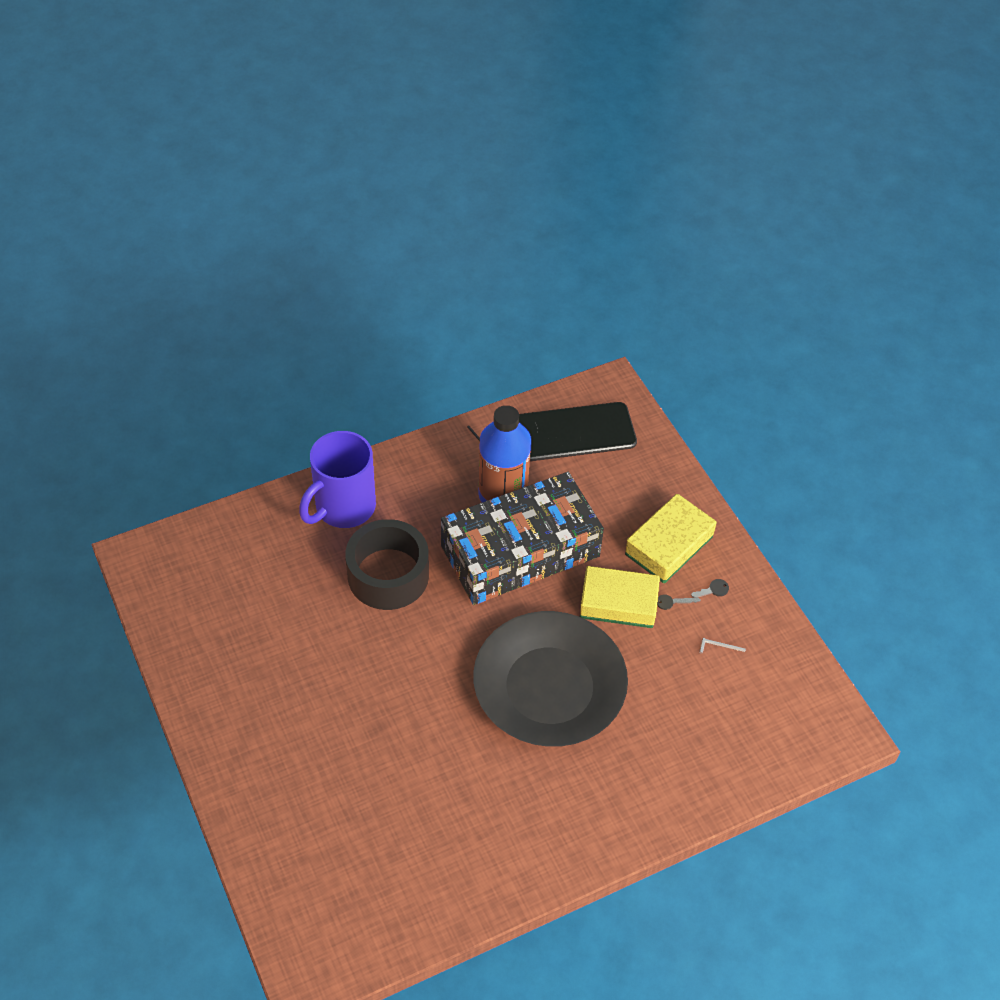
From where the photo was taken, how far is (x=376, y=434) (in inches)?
113.16

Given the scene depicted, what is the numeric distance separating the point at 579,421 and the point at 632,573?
0.842ft

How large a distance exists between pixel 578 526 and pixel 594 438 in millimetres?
187

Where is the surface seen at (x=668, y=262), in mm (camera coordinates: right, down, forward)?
(356, -502, 3170)

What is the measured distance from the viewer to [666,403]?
293.9 cm

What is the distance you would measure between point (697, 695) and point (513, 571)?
257 mm

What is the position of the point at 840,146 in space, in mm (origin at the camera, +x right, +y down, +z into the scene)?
(773, -802, 3403)

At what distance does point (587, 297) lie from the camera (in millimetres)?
3103

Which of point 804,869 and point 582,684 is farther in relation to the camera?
point 804,869

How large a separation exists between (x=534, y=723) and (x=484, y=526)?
24.4 cm

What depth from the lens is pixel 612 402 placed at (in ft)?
6.451

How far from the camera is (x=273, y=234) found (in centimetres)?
318.8

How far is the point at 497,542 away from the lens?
1.763 m

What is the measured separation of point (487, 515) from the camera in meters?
1.785

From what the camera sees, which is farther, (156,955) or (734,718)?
(156,955)

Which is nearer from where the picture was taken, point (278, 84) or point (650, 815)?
point (650, 815)

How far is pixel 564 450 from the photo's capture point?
6.283 ft

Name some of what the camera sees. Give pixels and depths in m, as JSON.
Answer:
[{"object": "sponge", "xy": [670, 538], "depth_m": 1.807}, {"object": "mug", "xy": [340, 494], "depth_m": 1.789}]
